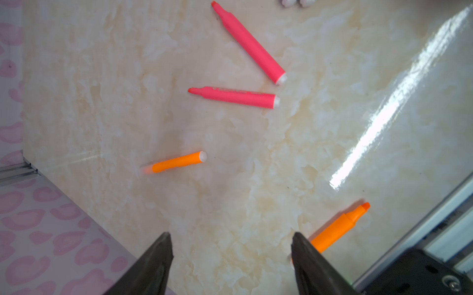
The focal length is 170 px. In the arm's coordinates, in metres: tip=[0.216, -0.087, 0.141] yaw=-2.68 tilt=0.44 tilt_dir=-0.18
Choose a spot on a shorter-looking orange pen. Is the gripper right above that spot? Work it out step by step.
Shorter-looking orange pen: pixel (179, 161)
Spot straight below the gripper: (264, 166)
Gap right in the image: about -0.125 m
Gap up in the image: about 0.000 m
Image right, in the arm's axes = (cos(yaw), sin(yaw)) = (cos(-2.68), sin(-2.68)) = (-0.895, -0.445)
Image up, in the arm's axes = (-sin(yaw), cos(yaw)) = (0.445, -0.895)
Move = gap right * image right + gap up * image up = -0.125 * (-0.895, -0.445) + 0.000 * (0.445, -0.895) = (0.112, 0.056) m
New position = tip + move = (0.216, -0.087) + (0.112, 0.056) = (0.328, -0.031) m
Length of the move = sqrt(0.112^2 + 0.056^2) = 0.125 m
Lined up (within 0.02 m)? 0.125 >= 0.02, so no
